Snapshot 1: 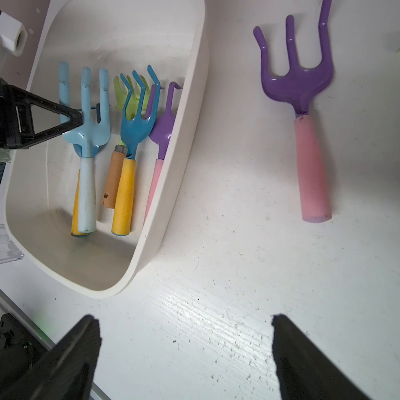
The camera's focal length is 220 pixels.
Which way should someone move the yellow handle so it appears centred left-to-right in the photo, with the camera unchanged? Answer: right
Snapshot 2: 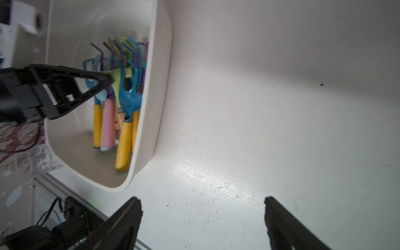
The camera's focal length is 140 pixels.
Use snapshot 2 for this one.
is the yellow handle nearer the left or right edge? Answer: left
